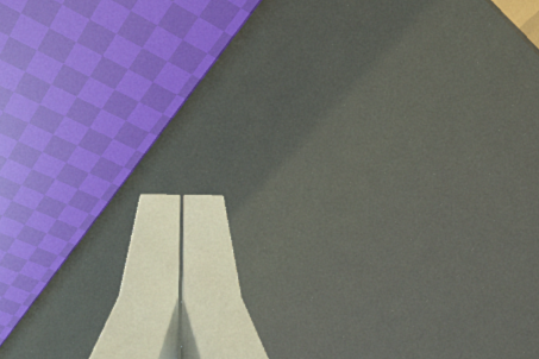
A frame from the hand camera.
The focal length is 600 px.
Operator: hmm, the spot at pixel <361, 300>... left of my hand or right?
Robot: Right.
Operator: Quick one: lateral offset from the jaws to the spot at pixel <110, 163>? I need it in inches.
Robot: Left: 2.0 inches.
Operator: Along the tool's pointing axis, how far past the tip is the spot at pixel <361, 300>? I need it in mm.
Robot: Roughly 128 millimetres.
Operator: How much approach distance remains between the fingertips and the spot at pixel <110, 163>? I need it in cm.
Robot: Roughly 20.1 centimetres.
